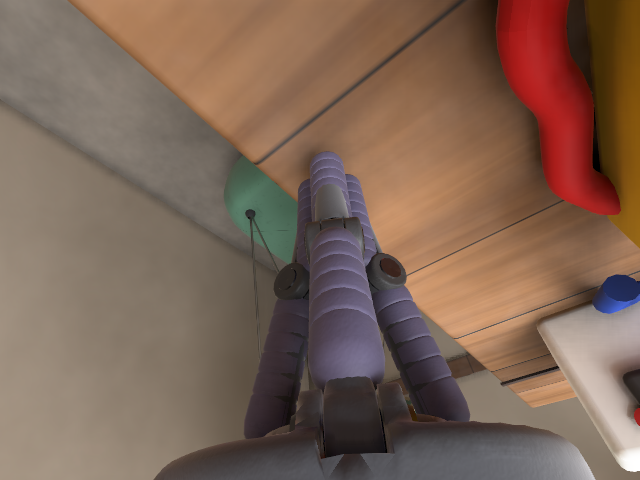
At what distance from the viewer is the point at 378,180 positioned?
0.517 feet

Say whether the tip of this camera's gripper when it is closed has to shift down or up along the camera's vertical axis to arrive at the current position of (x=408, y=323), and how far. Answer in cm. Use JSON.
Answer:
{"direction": "down", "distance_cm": 4.4}

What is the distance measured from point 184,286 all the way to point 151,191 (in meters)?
0.332

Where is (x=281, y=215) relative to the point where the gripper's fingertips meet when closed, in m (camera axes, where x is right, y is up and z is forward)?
(-0.112, 0.050, 0.760)

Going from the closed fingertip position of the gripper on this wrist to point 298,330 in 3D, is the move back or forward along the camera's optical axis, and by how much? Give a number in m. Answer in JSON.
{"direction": "back", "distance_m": 0.033}

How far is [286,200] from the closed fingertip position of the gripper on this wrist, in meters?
0.734

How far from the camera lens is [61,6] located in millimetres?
669

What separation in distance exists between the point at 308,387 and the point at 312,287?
4.109ft

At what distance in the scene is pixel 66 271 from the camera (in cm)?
71.8

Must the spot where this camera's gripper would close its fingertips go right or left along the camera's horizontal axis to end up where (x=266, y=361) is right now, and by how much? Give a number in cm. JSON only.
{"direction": "left", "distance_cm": 2.0}

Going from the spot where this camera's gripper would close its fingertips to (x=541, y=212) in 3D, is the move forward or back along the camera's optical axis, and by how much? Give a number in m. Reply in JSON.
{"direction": "forward", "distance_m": 0.055}

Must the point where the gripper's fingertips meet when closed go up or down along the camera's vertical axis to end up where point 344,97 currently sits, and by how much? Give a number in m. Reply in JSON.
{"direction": "up", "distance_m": 0.038}

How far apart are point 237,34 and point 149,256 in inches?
36.87

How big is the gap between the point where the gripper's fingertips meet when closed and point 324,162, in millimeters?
15

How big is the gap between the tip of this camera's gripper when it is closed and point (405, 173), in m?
0.047

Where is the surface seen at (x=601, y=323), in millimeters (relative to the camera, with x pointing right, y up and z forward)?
(227, -67, 256)

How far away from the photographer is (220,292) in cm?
106.9

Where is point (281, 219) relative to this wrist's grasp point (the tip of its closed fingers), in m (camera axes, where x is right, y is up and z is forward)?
(-0.113, 0.040, 0.771)

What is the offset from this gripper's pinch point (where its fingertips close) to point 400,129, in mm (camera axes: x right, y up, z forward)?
(31, 29, 7)

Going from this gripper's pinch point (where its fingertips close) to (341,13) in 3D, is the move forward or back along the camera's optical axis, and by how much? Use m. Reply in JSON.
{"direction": "back", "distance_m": 0.026}
